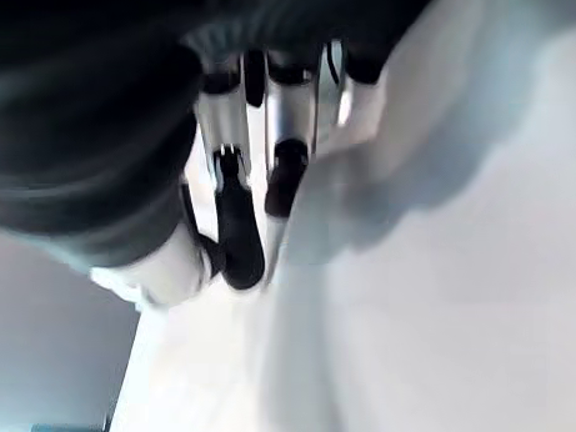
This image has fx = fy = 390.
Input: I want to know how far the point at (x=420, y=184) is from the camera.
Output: 10.2 cm
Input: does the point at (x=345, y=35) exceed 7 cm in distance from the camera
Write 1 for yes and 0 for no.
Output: 1
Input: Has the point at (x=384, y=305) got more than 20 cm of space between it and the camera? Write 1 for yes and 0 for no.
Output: 0
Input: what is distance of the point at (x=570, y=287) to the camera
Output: 7.4 cm
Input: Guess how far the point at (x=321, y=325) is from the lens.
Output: 11.3 cm
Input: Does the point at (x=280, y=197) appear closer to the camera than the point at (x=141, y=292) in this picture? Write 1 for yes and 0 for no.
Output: 0
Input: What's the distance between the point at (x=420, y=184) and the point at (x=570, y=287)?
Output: 3.9 cm
